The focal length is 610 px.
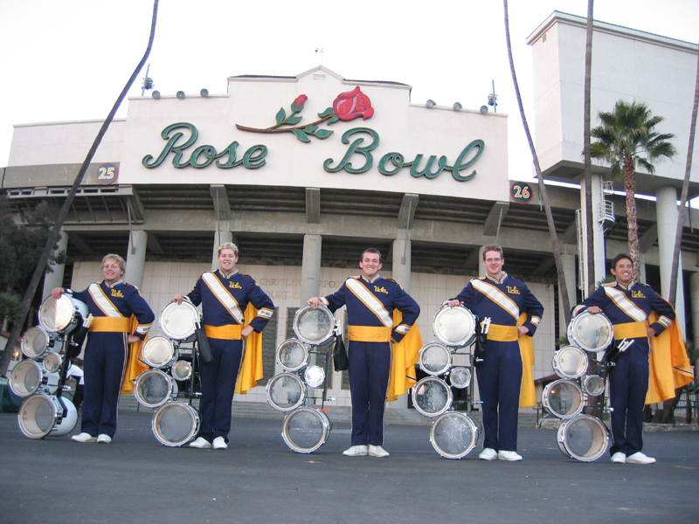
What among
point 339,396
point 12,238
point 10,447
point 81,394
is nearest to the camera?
point 10,447

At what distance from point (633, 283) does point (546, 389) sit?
173 centimetres

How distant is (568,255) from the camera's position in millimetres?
28125

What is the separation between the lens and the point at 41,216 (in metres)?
24.7

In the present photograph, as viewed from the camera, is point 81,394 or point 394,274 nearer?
point 81,394

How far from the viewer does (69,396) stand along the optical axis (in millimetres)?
9727

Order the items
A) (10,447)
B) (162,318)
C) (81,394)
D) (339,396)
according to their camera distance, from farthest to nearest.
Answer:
(339,396)
(81,394)
(162,318)
(10,447)

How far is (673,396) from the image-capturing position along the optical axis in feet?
21.9

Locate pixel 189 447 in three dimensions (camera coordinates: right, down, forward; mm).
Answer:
(-1752, 2029, 6637)

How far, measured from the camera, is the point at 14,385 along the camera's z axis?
707 centimetres

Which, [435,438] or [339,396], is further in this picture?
[339,396]

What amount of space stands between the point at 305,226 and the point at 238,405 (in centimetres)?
813

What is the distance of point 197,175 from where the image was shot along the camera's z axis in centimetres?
2591

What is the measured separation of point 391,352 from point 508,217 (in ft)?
72.3

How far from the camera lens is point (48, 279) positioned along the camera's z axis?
89.4ft

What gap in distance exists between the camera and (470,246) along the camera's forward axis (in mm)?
27844

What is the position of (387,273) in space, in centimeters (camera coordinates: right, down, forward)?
(193, 60, 3078)

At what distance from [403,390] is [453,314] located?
999 millimetres

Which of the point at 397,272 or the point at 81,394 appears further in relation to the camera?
the point at 397,272

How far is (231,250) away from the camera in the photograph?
7.07 meters

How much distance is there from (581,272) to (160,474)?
23.8 m

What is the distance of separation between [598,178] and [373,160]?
32.2 ft

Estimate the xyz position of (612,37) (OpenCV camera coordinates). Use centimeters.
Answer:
(1188, -1011, 2739)
